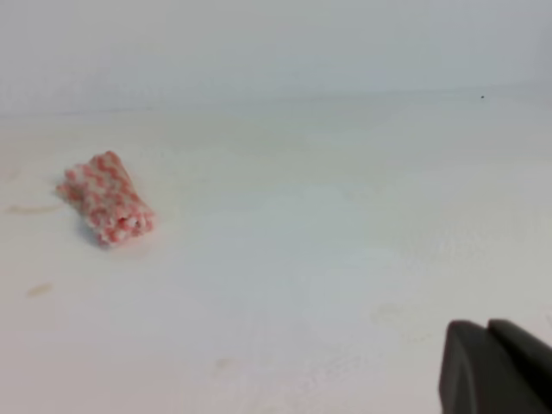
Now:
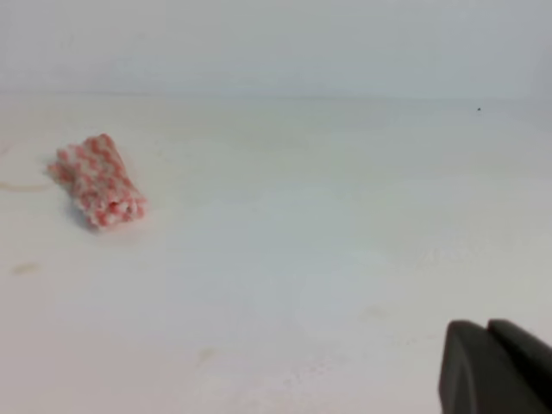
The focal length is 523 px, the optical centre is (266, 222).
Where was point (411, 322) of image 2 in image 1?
[422, 318]
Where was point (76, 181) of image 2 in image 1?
[85, 200]
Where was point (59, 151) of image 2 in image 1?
[66, 171]
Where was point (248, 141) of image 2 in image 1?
[251, 148]
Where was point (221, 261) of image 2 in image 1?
[230, 270]
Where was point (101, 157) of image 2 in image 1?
[108, 174]
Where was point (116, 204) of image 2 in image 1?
[125, 220]
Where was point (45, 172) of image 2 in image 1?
[54, 193]
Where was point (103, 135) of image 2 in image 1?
[108, 152]
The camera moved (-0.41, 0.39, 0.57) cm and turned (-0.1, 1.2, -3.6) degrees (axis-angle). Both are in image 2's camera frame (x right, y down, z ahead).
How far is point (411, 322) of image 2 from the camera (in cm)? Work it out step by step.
Match in image 1: (422, 318)
Lens distortion: small
Without the rotation = (422, 318) rotated by (0.1, -1.2, 3.6) degrees = (404, 326)
Disparity in x = 404 - 411 = -7 px, too small to triangulate
Depth ≈ 36.4 cm
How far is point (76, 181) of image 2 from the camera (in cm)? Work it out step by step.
Match in image 1: (85, 200)
Lens distortion: small
Without the rotation = (85, 200) rotated by (0.1, -1.2, 3.6) degrees = (74, 187)
Disparity in y = 187 - 181 = 6 px, too small to triangulate
Depth ≈ 41.8 cm
